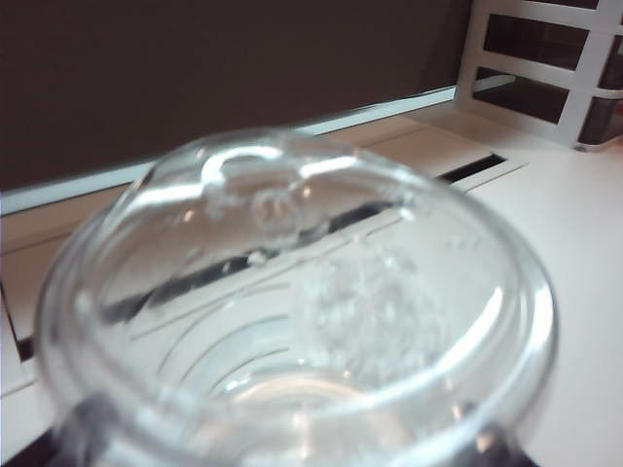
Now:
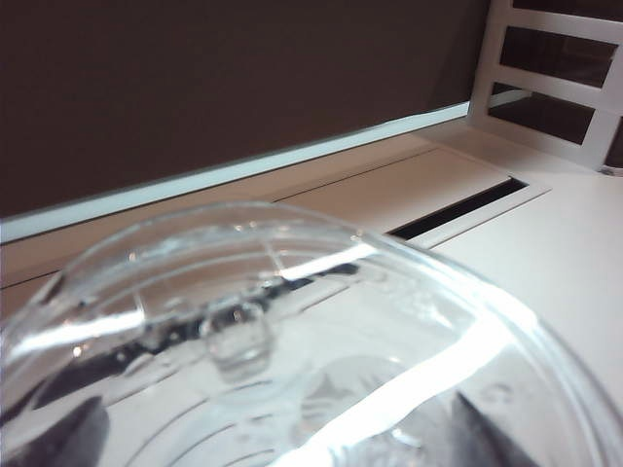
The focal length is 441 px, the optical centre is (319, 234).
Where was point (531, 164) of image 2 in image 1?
[511, 142]
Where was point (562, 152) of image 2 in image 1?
[540, 131]
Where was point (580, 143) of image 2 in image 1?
[556, 122]
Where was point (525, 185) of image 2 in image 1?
[504, 160]
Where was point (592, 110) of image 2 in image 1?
[567, 91]
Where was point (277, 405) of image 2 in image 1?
[285, 333]
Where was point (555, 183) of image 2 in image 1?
[532, 158]
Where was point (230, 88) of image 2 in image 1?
[235, 67]
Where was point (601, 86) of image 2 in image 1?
[574, 68]
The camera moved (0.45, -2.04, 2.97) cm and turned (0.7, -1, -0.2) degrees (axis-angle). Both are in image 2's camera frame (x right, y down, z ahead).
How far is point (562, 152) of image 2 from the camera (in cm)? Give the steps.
Same point in image 1: (540, 131)
Lens distortion: small
With the camera's turn undone = (540, 131) rotated by (-0.7, 1, 0.2) degrees = (549, 137)
Parallax in y = 137 − 152 = -15 px
Pixels from centre = 137 − 234 = -97 px
Depth = (focal length × move down − pixels from centre × move ahead) ÷ parallax = (441 × (-2.04) − (-97) × 2.97) ÷ (-15) = (-899.64 − (-288.09)) ÷ (-15) = -611.55 ÷ (-15) = 40.8 cm
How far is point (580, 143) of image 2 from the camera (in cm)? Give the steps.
Same point in image 1: (556, 122)
Lens distortion: small
With the camera's turn undone = (556, 122) rotated by (-0.7, 1, 0.2) degrees = (566, 128)
Parallax in y = 128 − 143 = -15 px
Pixels from centre = 128 − 234 = -106 px
Depth = (focal length × move down − pixels from centre × move ahead) ÷ parallax = (441 × (-2.04) − (-106) × 2.97) ÷ (-15) = (-899.64 − (-314.82)) ÷ (-15) = -584.82 ÷ (-15) = 39.0 cm
